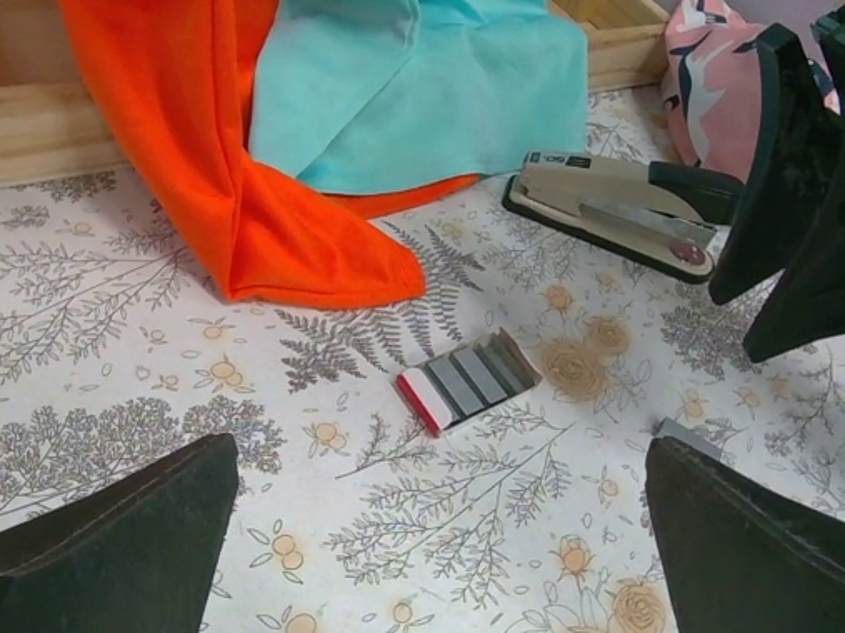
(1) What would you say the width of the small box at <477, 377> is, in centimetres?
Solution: About 3.9 cm across.
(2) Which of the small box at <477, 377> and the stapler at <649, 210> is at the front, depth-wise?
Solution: The small box is closer to the camera.
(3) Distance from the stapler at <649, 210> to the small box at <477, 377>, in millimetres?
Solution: It comes to 191 mm.
